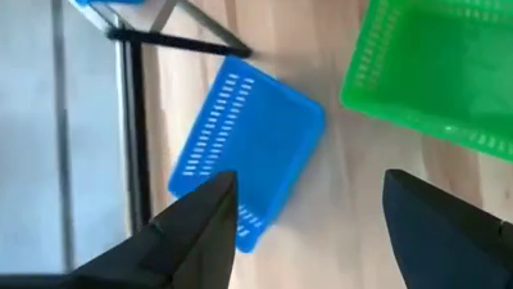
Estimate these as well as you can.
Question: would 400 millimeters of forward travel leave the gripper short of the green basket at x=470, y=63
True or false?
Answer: false

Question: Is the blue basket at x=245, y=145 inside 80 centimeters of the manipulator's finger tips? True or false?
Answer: true

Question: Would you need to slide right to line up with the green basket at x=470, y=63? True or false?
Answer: true

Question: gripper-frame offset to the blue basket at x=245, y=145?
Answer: 48 millimeters to the left, 124 millimeters down and 310 millimeters forward

